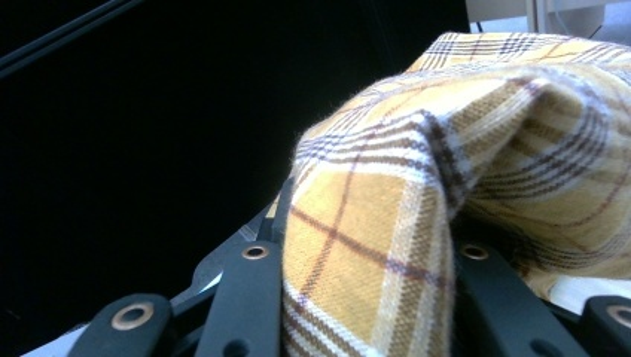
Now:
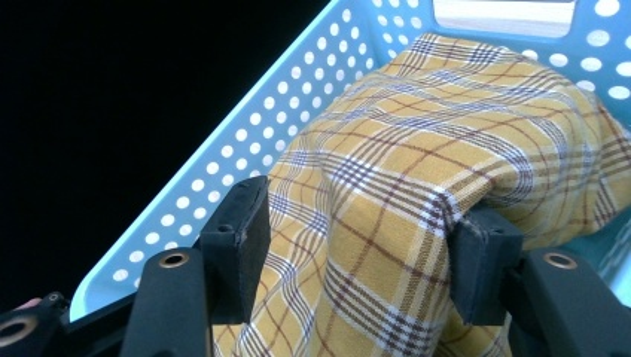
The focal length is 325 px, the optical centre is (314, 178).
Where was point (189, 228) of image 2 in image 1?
hidden
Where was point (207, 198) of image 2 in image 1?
hidden
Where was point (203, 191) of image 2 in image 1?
hidden
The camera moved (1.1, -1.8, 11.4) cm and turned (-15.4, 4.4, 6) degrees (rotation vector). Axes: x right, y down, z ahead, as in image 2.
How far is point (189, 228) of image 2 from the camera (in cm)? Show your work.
Same point in image 1: hidden, so can't triangulate
Depth by eye ≈ 22.8 cm
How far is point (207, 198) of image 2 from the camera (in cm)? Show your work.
Same point in image 1: hidden, so can't triangulate
Depth by eye ≈ 22.8 cm
